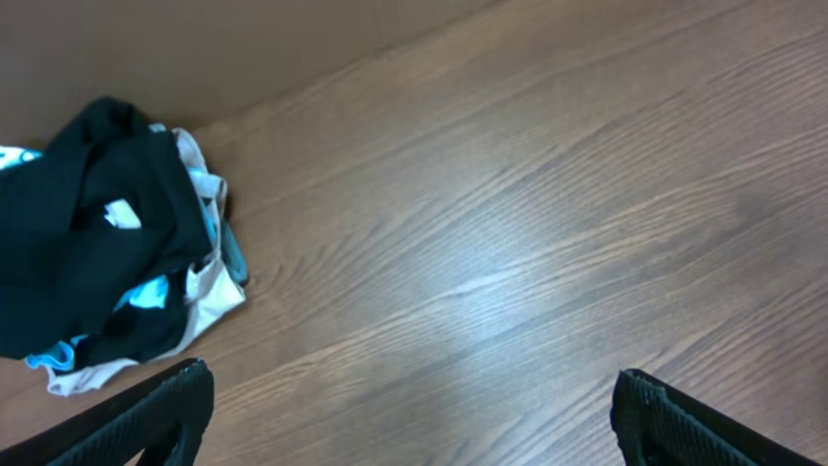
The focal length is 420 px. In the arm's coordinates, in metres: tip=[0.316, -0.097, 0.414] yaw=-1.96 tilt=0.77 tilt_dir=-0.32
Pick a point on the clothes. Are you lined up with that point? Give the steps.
Clothes: at (78, 246)
Spot straight below the gripper: (437, 371)
Error right in the picture: about -0.338 m
Error up in the picture: about 0.110 m
Picture right, in the arm's axes = (cos(yaw), sin(yaw)) = (cos(-1.96), sin(-1.96)) = (-0.379, -0.925)
Picture up, in the arm's axes = (-sin(yaw), cos(yaw)) = (0.925, -0.379)
Move = error right * picture right + error up * picture up = -0.338 * (-0.379, -0.925) + 0.110 * (0.925, -0.379) = (0.230, 0.271) m
Goal = tip + move = (0.316, -0.097) + (0.230, 0.271) = (0.546, 0.174) m
Length of the move = sqrt(0.230^2 + 0.271^2) = 0.355 m
Lined up (within 0.02 m)? 0.355 >= 0.02, so no
